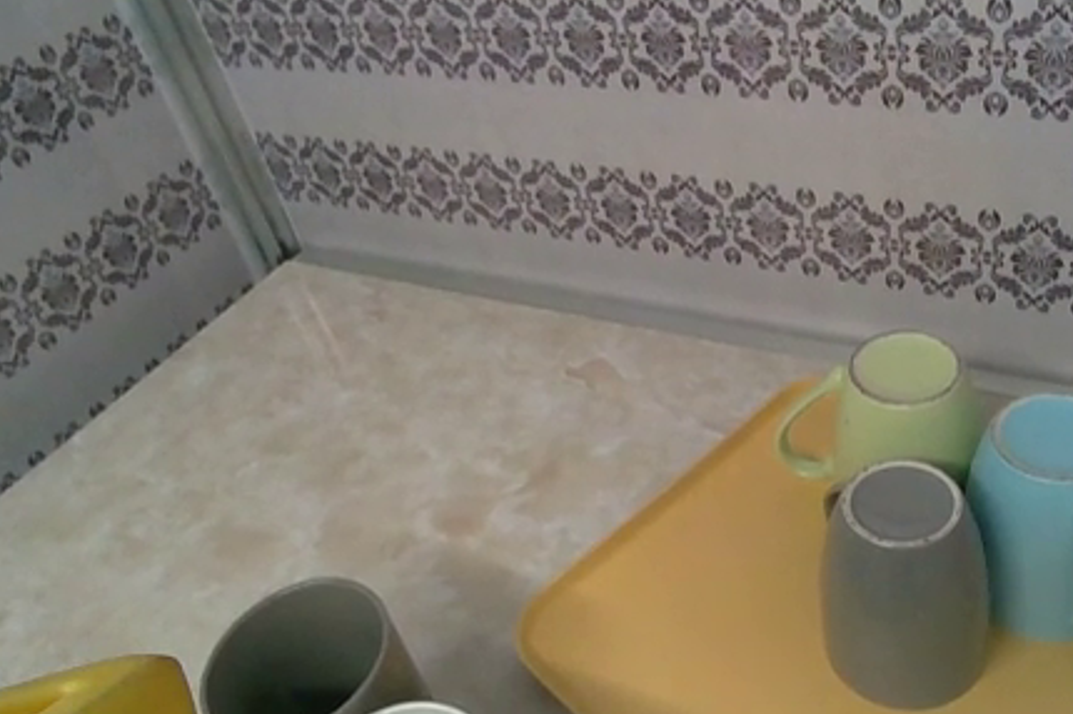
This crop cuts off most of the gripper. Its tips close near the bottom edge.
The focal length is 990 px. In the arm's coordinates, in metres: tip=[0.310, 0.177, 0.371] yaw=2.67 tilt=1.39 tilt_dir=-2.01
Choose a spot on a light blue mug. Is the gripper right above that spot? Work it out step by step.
Light blue mug: pixel (1046, 510)
Going straight down, the gripper lands: below the image
Error right in the image: about 0.126 m
Error up in the image: about 0.246 m
Image right, in the arm's axes = (cos(yaw), sin(yaw)) = (cos(2.67), sin(2.67)) = (-0.891, 0.454)
Image up, in the arm's axes = (-sin(yaw), cos(yaw)) = (-0.454, -0.891)
Move = error right * image right + error up * image up = 0.126 * (-0.891, 0.454) + 0.246 * (-0.454, -0.891) = (-0.224, -0.162) m
Target = tip + move = (0.310, 0.177) + (-0.224, -0.162) = (0.086, 0.015) m
Length of the move = sqrt((-0.224)^2 + (-0.162)^2) = 0.276 m
Lined up (within 0.02 m)? 0.276 >= 0.02, so no
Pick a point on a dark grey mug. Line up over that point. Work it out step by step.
Dark grey mug: pixel (310, 682)
Going straight down, the gripper lands: below the image
Error right in the image: about -0.216 m
Error up in the image: about 0.217 m
Image right, in the arm's axes = (cos(yaw), sin(yaw)) = (cos(2.67), sin(2.67)) = (-0.891, 0.454)
Image up, in the arm's axes = (-sin(yaw), cos(yaw)) = (-0.454, -0.891)
Move = error right * image right + error up * image up = -0.216 * (-0.891, 0.454) + 0.217 * (-0.454, -0.891) = (0.094, -0.291) m
Target = tip + move = (0.310, 0.177) + (0.094, -0.291) = (0.404, -0.114) m
Length of the move = sqrt(0.094^2 + (-0.291)^2) = 0.306 m
Lined up to begin with (within 0.02 m)? 0.306 >= 0.02, so no
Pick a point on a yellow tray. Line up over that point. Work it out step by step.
Yellow tray: pixel (672, 650)
Going straight down, the gripper lands: below the image
Error right in the image: about -0.056 m
Error up in the image: about 0.260 m
Image right, in the arm's axes = (cos(yaw), sin(yaw)) = (cos(2.67), sin(2.67)) = (-0.891, 0.454)
Image up, in the arm's axes = (-sin(yaw), cos(yaw)) = (-0.454, -0.891)
Move = error right * image right + error up * image up = -0.056 * (-0.891, 0.454) + 0.260 * (-0.454, -0.891) = (-0.068, -0.257) m
Target = tip + move = (0.310, 0.177) + (-0.068, -0.257) = (0.242, -0.080) m
Length of the move = sqrt((-0.068)^2 + (-0.257)^2) = 0.266 m
Lined up to begin with (within 0.02 m)? 0.266 >= 0.02, so no
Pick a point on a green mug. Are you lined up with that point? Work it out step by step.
Green mug: pixel (909, 405)
Going straight down, the gripper lands: below the image
Error right in the image: about 0.078 m
Error up in the image: about 0.308 m
Image right, in the arm's axes = (cos(yaw), sin(yaw)) = (cos(2.67), sin(2.67)) = (-0.891, 0.454)
Image up, in the arm's axes = (-sin(yaw), cos(yaw)) = (-0.454, -0.891)
Move = error right * image right + error up * image up = 0.078 * (-0.891, 0.454) + 0.308 * (-0.454, -0.891) = (-0.209, -0.239) m
Target = tip + move = (0.310, 0.177) + (-0.209, -0.239) = (0.101, -0.062) m
Length of the move = sqrt((-0.209)^2 + (-0.239)^2) = 0.317 m
Lined up (within 0.02 m)? 0.317 >= 0.02, so no
